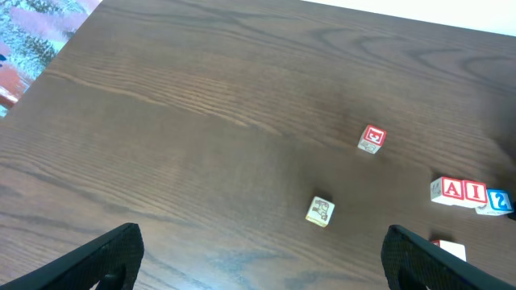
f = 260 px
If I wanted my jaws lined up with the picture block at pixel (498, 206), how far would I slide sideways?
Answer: 0.328 metres right.
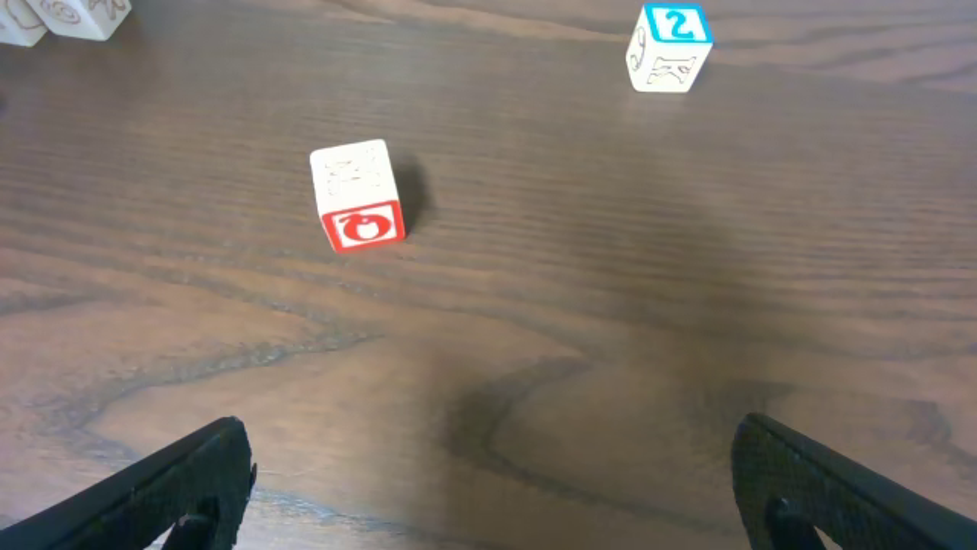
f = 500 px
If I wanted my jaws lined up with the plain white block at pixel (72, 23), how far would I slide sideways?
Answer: 0.210 metres left.
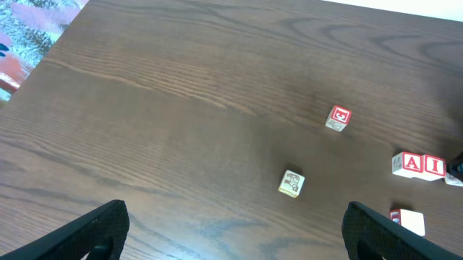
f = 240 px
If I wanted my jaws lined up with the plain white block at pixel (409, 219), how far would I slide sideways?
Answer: 0.252 metres right.
